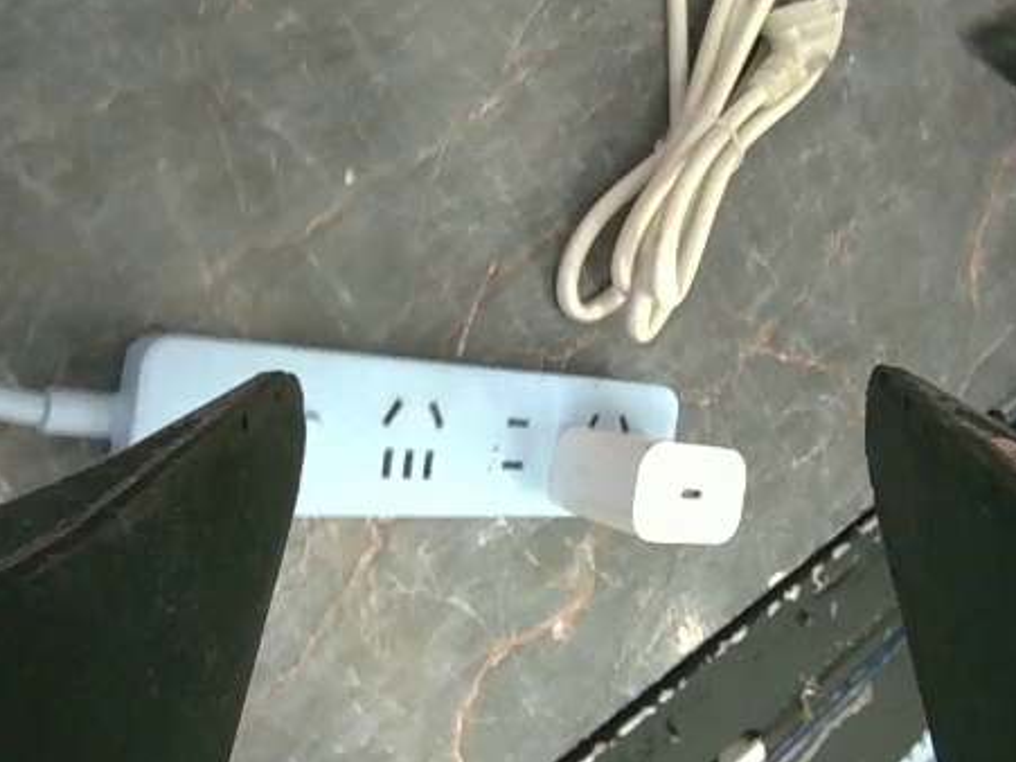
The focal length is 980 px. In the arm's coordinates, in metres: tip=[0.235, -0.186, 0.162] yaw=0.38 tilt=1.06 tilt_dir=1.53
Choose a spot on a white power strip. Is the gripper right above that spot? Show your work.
White power strip: at (426, 433)
Going straight down, the gripper lands at: (261, 353)
Gap right in the image ~ 0.039 m
Gap up in the image ~ -0.023 m
Image right, in the arm's axes = (cos(yaw), sin(yaw)) = (cos(0.38), sin(0.38)) = (0.929, 0.371)
Image up, in the arm's axes = (-sin(yaw), cos(yaw)) = (-0.371, 0.929)
Move = gap right * image right + gap up * image up = 0.039 * (0.929, 0.371) + (-0.023) * (-0.371, 0.929) = (0.045, -0.007) m
New position = tip + move = (0.235, -0.186) + (0.045, -0.007) = (0.280, -0.193) m
Distance to move = sqrt(0.045**2 + (-0.007)**2) = 0.046 m
Lined up (within 0.02 m)? 0.046 >= 0.02, so no
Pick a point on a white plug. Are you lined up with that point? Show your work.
White plug: at (652, 485)
Going straight down, the gripper lands at: (261, 353)
Gap right in the image ~ 0.088 m
Gap up in the image ~ -0.037 m
Image right, in the arm's axes = (cos(yaw), sin(yaw)) = (cos(0.38), sin(0.38)) = (0.929, 0.371)
Image up, in the arm's axes = (-sin(yaw), cos(yaw)) = (-0.371, 0.929)
Move = gap right * image right + gap up * image up = 0.088 * (0.929, 0.371) + (-0.037) * (-0.371, 0.929) = (0.095, -0.002) m
New position = tip + move = (0.235, -0.186) + (0.095, -0.002) = (0.330, -0.188) m
Distance to move = sqrt(0.095**2 + (-0.002)**2) = 0.095 m
Lined up (within 0.02 m)? 0.095 >= 0.02, so no
